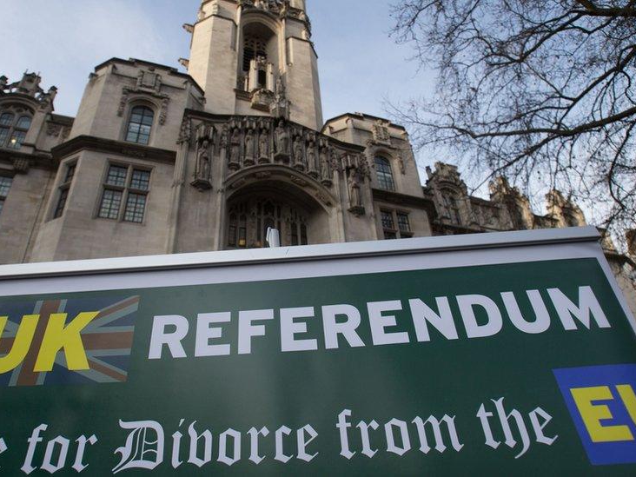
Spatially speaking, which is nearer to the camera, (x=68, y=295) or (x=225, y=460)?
(x=225, y=460)

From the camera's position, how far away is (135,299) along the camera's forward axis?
9.79 ft

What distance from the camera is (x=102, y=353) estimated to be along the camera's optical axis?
2.76 m

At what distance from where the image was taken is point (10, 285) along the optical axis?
301 cm

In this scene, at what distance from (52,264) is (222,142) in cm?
1307

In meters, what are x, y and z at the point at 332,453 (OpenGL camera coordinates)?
(0.08, -1.32, -2.43)

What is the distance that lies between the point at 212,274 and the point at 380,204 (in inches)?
638

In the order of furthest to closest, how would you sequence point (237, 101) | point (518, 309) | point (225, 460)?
point (237, 101) > point (518, 309) > point (225, 460)

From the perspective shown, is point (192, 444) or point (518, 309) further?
point (518, 309)

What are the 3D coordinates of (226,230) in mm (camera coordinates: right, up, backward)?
(-3593, 309, -15138)

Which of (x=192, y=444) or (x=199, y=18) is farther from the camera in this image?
(x=199, y=18)

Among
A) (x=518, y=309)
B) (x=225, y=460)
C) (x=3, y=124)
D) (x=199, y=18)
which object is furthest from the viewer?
(x=199, y=18)

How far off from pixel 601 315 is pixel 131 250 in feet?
40.8

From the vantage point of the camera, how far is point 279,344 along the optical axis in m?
2.78

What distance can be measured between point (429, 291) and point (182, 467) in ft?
6.77

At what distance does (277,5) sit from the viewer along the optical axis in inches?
1126

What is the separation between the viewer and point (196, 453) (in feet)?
7.96

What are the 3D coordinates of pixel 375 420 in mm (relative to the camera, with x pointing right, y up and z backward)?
(364, -1163, -2532)

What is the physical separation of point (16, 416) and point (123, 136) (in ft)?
49.3

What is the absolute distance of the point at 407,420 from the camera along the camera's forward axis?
254 centimetres

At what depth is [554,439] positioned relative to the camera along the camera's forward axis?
2493mm

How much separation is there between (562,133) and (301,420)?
10.1 metres

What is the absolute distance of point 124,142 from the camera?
14.6 m
